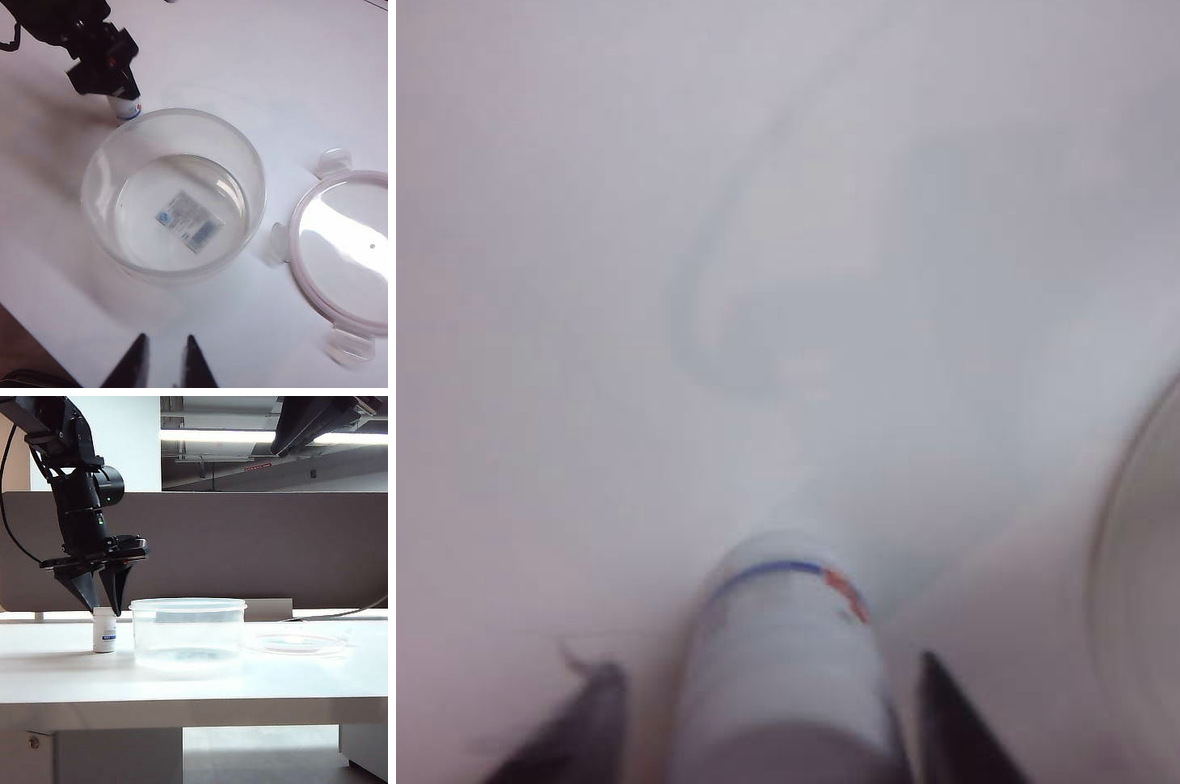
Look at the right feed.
[request] sideways and vertical correction to aim the gripper at the bottle seen at (789,643), in millimetres?
[reply] Right: 2 mm, up: 0 mm.
[request] How far forward until the jaws are level with the bottle seen at (789,643), in millimetres?
[reply] 7 mm.
